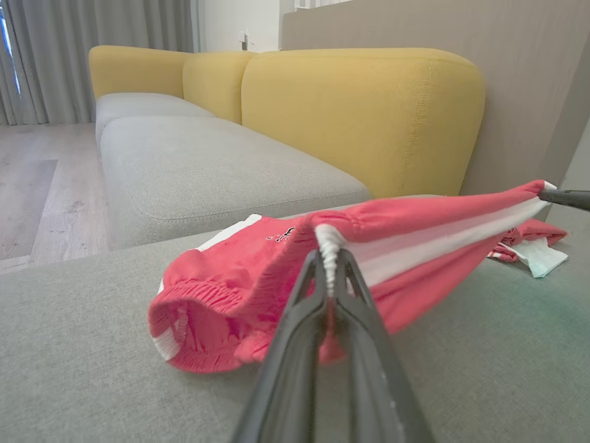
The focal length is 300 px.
Tell me which of the spot at (124, 160) and the spot at (155, 69) is more distant from the lens. Answer: the spot at (155, 69)
Tell me which of the spot at (94, 61) and the spot at (328, 115) is more distant from the lens. Answer: the spot at (94, 61)
Tell me which of the spot at (158, 276) and the spot at (140, 398) is more distant from the lens. Answer: the spot at (158, 276)
what's the real distance the spot at (328, 115) to the spot at (140, 398)
I need it in mm. A rough figure will do. Answer: around 918 millimetres
